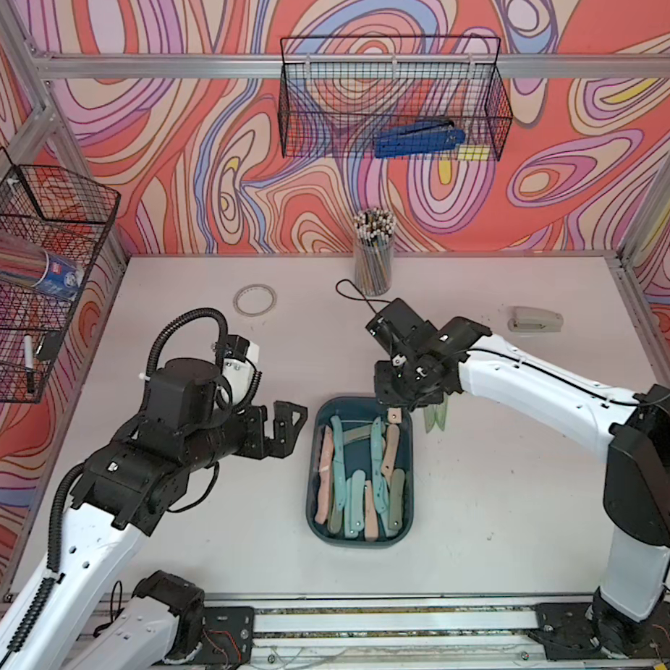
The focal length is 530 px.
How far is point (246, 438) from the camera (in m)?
0.637
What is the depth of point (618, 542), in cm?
57.1
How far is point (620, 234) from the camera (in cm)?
123.9
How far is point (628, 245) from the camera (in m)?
1.238
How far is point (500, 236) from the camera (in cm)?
124.2
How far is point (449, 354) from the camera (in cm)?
60.8
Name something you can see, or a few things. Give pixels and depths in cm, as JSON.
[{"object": "masking tape roll", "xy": [275, 299], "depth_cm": 114.7}]
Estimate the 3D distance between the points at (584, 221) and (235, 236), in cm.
80.2
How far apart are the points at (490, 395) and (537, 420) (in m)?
0.056
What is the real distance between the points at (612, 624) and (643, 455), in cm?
33.0
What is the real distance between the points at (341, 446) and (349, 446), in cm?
2.0
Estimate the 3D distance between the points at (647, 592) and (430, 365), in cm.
34.9
